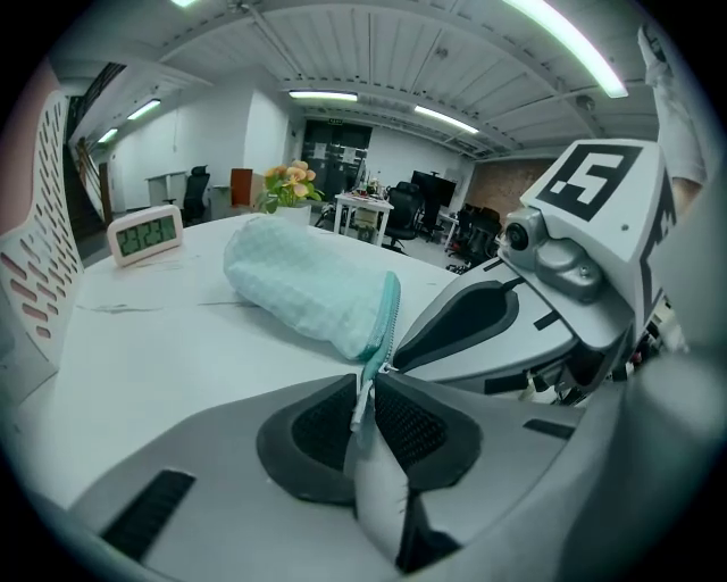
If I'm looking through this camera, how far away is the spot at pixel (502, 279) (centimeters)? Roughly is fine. 10 centimeters
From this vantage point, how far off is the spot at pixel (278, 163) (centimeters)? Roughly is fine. 295 centimeters
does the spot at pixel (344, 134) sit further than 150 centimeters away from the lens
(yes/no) yes
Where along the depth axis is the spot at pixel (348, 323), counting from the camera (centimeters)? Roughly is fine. 13 centimeters
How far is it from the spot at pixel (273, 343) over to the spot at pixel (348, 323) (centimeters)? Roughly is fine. 6 centimeters
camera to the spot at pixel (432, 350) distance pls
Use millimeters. 113 millimeters
